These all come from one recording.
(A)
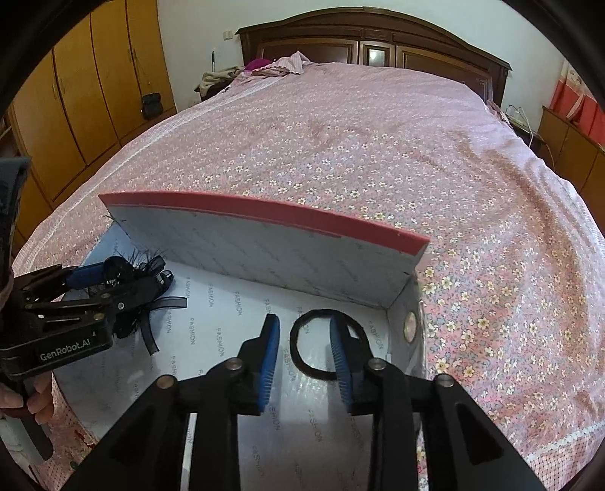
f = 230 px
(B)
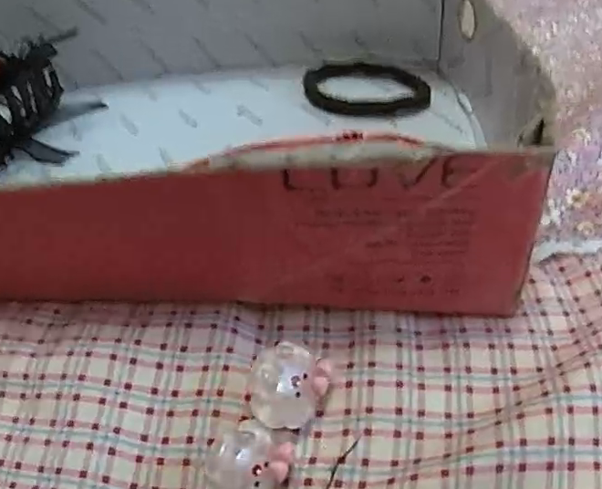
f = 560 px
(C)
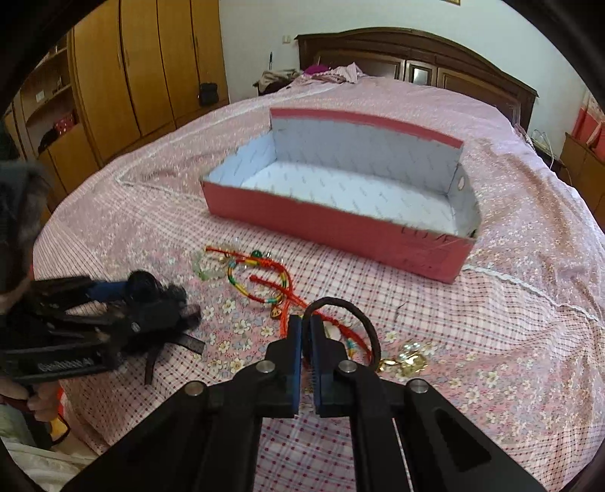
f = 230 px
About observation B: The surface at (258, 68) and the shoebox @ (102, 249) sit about 0.161 m from each other.
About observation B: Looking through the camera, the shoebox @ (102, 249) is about 0.136 m away.
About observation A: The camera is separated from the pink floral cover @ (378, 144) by 0.327 m.
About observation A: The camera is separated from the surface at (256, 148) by 0.338 m.
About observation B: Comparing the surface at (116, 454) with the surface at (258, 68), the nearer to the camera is the surface at (116, 454).
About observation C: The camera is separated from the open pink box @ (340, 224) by 0.178 m.
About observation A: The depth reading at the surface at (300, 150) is 0.321 m.
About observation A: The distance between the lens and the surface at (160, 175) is 0.326 m.
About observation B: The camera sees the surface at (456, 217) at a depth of 0.126 m.
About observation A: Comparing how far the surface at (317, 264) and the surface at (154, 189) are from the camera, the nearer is the surface at (317, 264).
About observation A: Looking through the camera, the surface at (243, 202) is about 0.115 m away.
